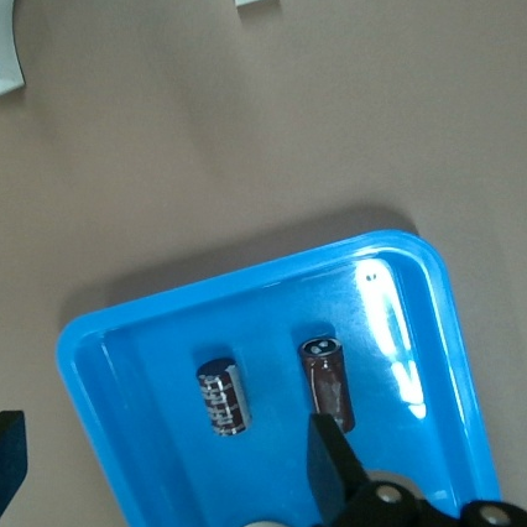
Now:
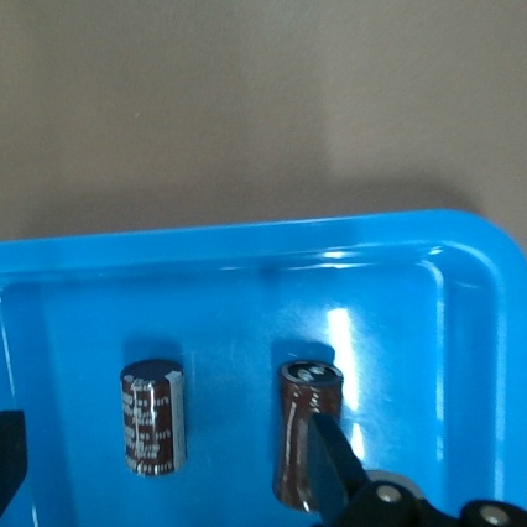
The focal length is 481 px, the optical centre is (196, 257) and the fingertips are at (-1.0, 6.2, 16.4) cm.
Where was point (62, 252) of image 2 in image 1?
[141, 310]
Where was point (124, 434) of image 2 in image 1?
[207, 413]
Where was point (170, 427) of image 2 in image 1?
[236, 401]
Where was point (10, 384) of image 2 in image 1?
[122, 397]
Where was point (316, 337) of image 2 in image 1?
[319, 319]
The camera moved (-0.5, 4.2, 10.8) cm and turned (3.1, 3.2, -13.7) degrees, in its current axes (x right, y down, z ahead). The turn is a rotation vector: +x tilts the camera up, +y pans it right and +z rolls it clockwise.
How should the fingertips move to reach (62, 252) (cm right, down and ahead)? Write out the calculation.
In image 1: (141, 310)
Lens distortion: small
Without the rotation = (141, 310) rotated by (-3.1, -3.2, 13.7) degrees = (99, 319)
Shift in y = 319 − 252 = 67 px
Pixels from centre = 319 − 257 = 62 px
Depth = (focal length × move down − pixels from centre × move ahead) ÷ shift = (481 × 4.2 − 62 × 10.8) ÷ 67 = (2020.2 − 669.6) ÷ 67 = 1350.6 ÷ 67 = 20.2 cm
Right of the camera = (x − centre x) × depth ÷ focal length = (62 − 196) × 20.2 ÷ 481 = -5.6 cm
Down from the camera = (y − centre y) × depth ÷ focal length = (252 − 257) × 20.2 ÷ 481 = -0.2 cm
Offset = (right, down, depth) − fingertips = (-5.6, -0.2, 20.2) − (-1.0, 6.2, 16.4) = (-4.6, -6.4, 3.8) cm
Between the fingers? no
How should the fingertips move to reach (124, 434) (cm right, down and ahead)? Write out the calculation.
In image 1: (207, 413)
Lens distortion: small, but the point shifts too little to triangulate reliably
Depth by eye ≈ 22.7 cm
Right of the camera = (x − centre x) × depth ÷ focal length = (124 − 196) × 22.7 ÷ 481 = -3.4 cm
Down from the camera = (y − centre y) × depth ÷ focal length = (434 − 257) × 22.7 ÷ 481 = 8.4 cm
Offset = (right, down, depth) − fingertips = (-3.4, 8.4, 22.7) − (-1.0, 6.2, 16.4) = (-2.4, 2.2, 6.3) cm
Between the fingers? no
